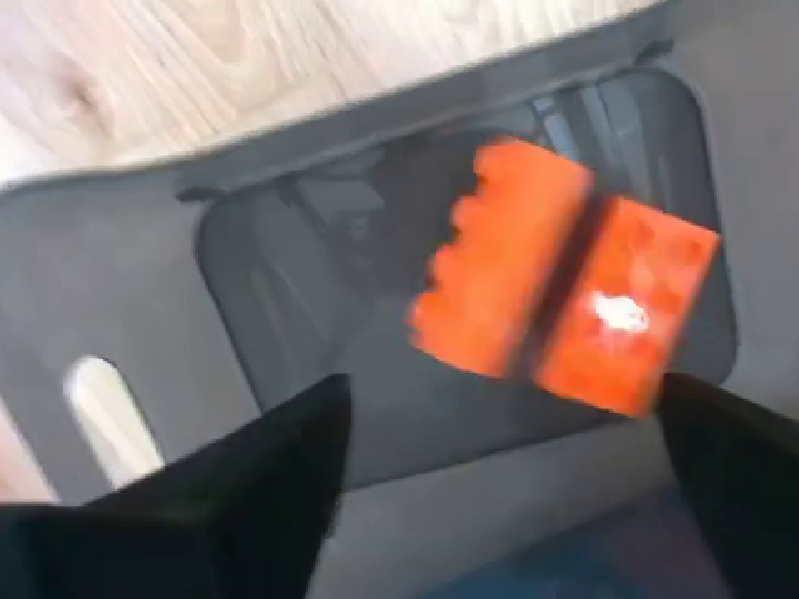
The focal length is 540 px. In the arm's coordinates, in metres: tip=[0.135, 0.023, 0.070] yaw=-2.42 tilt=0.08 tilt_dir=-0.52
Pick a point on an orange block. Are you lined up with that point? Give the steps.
Orange block: at (618, 326)
Where the gripper would land: (495, 336)
Offset right in the image ≈ 0.037 m
Offset up in the image ≈ -0.002 m
Image right, in the arm's axes = (cos(yaw), sin(yaw)) = (cos(-2.42), sin(-2.42)) = (-0.751, -0.661)
Image up, in the arm's axes = (-sin(yaw), cos(yaw)) = (0.661, -0.751)
Move = offset right × image right + offset up × image up = 0.037 × (-0.751, -0.661) + (-0.002) × (0.661, -0.751) = (-0.029, -0.023) m
Goal = tip + move = (0.135, 0.023) + (-0.029, -0.023) = (0.106, 0.000) m
Distance to move = √((-0.029)² + (-0.023)²) = 0.037 m
Lined up (within 0.02 m)? 0.037 ≥ 0.02, so no
